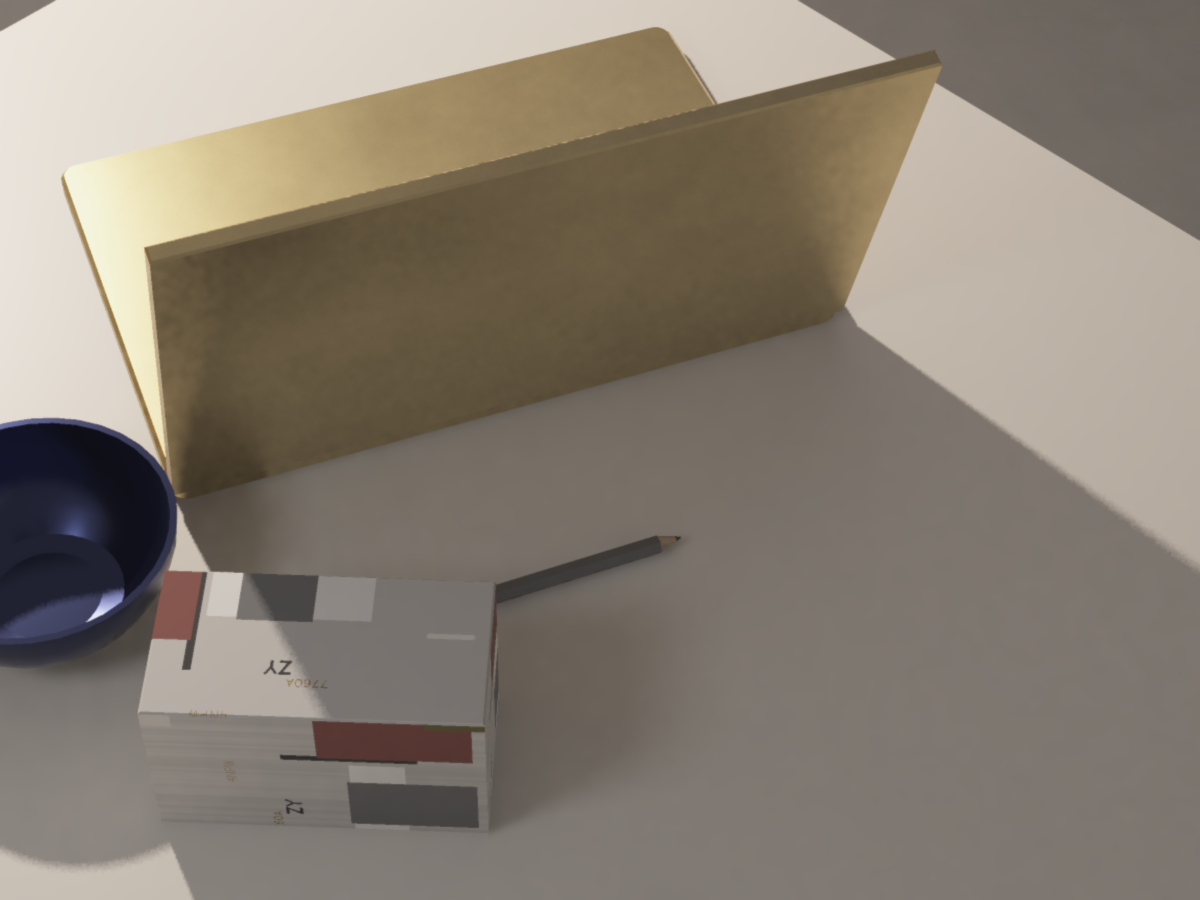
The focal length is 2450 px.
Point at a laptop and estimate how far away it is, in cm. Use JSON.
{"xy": [477, 245], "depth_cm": 95.4}
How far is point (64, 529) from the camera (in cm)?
104.3
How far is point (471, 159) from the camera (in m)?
1.191
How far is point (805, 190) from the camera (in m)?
1.012
